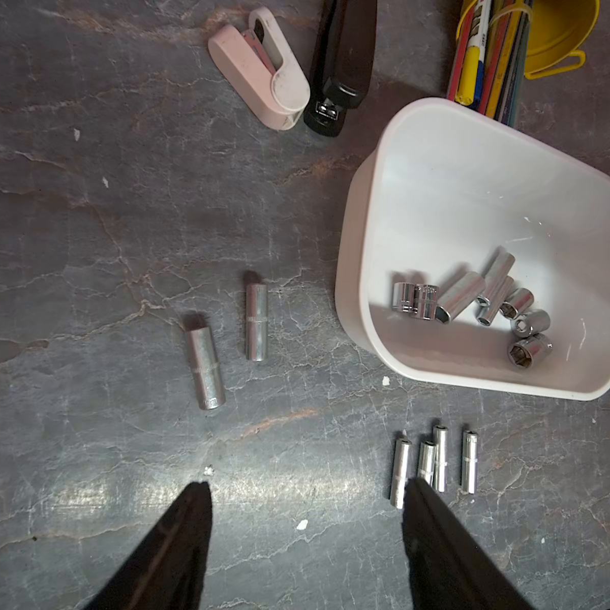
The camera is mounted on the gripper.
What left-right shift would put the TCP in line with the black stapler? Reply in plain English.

The TCP must translate sideways to align with the black stapler, by 27 millimeters to the right.

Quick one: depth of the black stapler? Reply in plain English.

The distance from the camera to the black stapler is 218 millimeters.

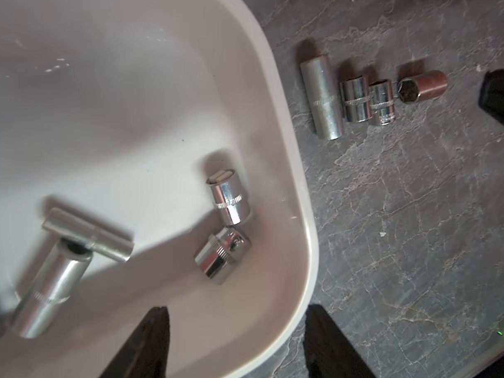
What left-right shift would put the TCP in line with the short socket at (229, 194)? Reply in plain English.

The TCP must translate sideways to align with the short socket at (229, 194), by 4 millimeters to the left.

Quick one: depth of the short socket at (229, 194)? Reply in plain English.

The distance from the camera to the short socket at (229, 194) is 167 millimeters.

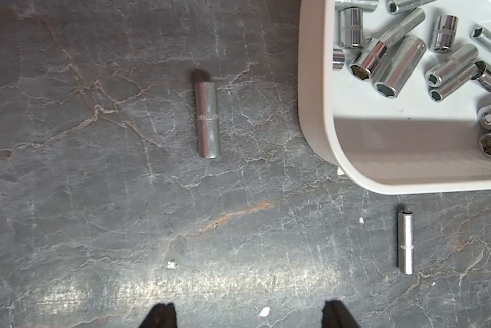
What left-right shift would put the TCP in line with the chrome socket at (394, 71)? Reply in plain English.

The TCP must translate sideways to align with the chrome socket at (394, 71), by 114 millimeters to the right.

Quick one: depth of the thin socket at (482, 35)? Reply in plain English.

The distance from the camera to the thin socket at (482, 35) is 298 millimeters.

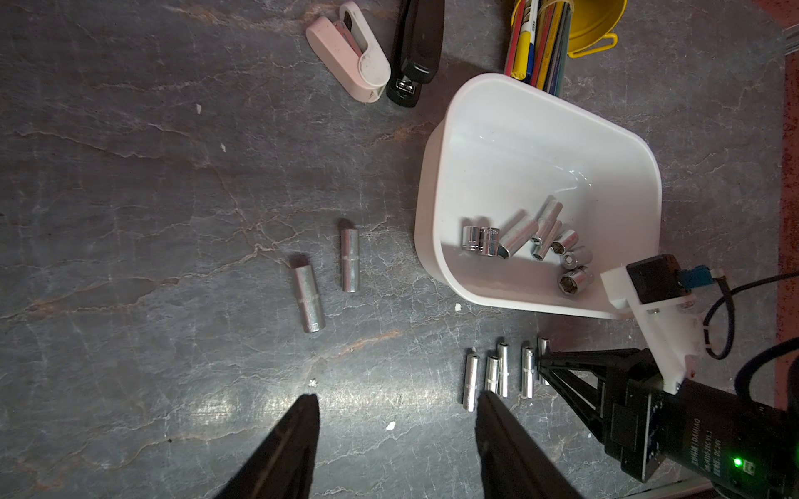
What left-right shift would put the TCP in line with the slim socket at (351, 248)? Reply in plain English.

The TCP must translate sideways to align with the slim socket at (351, 248), by 37 millimeters to the left.

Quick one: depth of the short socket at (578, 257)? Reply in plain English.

The distance from the camera to the short socket at (578, 257) is 312 millimeters.

